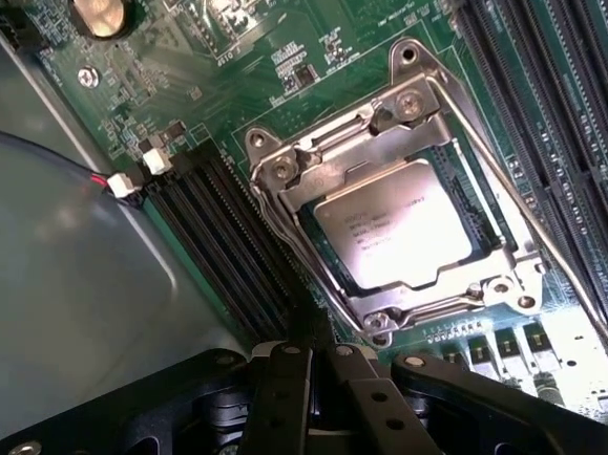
How far from the camera would you say the coin battery seen at [100, 5] is?
~13.8cm
Need depth of the socket seen at [284, 169] from the camera.
~14.4cm
Estimate the real-world distance between the green motherboard seen at [319, 47] and the socket seen at [284, 169].
~4.1cm
How wide is the cpu seen at [393, 226], so I know how far to open the claw?
~4.2cm
